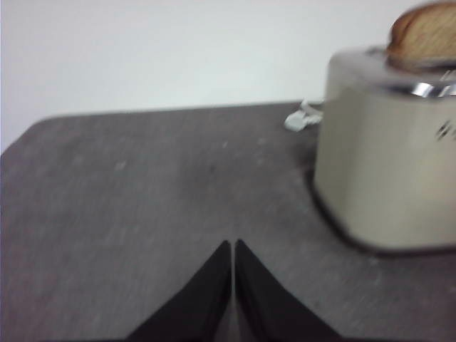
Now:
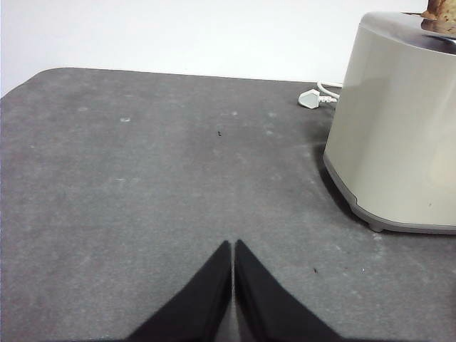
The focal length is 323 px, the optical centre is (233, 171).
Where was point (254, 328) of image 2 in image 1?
on the gripper
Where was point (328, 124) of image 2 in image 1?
[315, 146]
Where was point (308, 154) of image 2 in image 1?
[300, 180]
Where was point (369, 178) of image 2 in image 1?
[357, 207]
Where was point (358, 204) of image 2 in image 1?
[350, 231]
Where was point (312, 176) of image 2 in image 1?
[306, 203]
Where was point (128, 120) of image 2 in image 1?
[123, 165]
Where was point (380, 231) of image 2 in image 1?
[376, 255]
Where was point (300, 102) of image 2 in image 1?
[286, 126]
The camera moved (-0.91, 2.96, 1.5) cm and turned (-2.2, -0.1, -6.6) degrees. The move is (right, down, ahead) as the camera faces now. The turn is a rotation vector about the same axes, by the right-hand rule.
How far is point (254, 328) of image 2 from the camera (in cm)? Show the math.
Same point in image 1: it moves with the camera, so can't triangulate
Depth by eye ~ 8.0 cm
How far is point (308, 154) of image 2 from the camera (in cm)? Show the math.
Same point in image 1: (300, 180)
Lens distortion: small
Corrected for the turn = (300, 180) rotated by (2.2, 0.1, 6.6) degrees = (300, 175)
Disparity in y = 175 - 154 = 21 px
Pixels from centre = 175 - 171 = 4 px
Depth = (focal length * move down - pixels from centre * move ahead) / disparity = (323 * 2.96 - 4 * 1.5) / 21 = (956.08 - 6) / 21 = 950.08 / 21 = 45.2 cm
